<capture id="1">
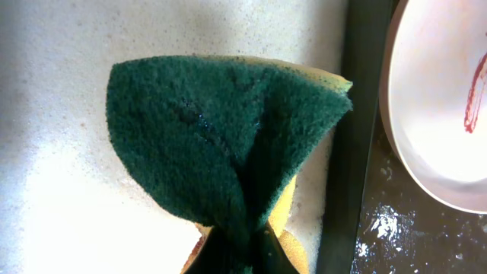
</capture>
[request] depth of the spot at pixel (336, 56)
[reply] 13.8 cm.
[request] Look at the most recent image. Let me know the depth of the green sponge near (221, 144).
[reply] 7.5 cm.
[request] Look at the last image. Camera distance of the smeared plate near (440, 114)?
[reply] 16.0 cm.
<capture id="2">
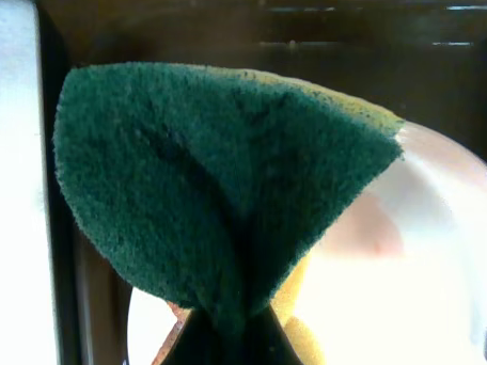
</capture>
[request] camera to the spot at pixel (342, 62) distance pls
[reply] 16.2 cm.
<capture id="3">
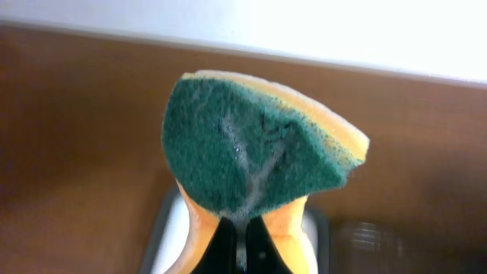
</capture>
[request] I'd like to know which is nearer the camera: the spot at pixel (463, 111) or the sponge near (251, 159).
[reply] The sponge near (251, 159).
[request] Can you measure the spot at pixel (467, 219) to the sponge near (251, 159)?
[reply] 36.4 cm.
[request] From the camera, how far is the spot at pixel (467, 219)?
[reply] 30.6 cm.
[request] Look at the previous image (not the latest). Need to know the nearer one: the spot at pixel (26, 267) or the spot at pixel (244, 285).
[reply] The spot at pixel (244, 285).
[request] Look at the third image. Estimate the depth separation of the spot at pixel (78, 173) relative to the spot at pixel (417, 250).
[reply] 5.1 cm.
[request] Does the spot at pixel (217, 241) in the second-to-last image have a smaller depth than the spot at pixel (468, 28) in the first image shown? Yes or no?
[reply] Yes.
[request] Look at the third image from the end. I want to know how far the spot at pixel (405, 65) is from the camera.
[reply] 14.6 cm.
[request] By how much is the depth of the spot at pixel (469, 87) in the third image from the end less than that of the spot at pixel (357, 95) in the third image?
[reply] 24.9 cm.
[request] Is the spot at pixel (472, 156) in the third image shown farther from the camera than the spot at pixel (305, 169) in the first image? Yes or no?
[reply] Yes.
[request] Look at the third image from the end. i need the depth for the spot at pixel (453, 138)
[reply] 16.5 cm.
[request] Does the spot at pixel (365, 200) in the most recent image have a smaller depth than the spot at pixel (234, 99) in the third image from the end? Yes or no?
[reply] No.
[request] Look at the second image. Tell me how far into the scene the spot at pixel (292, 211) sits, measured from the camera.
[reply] 7.4 cm.
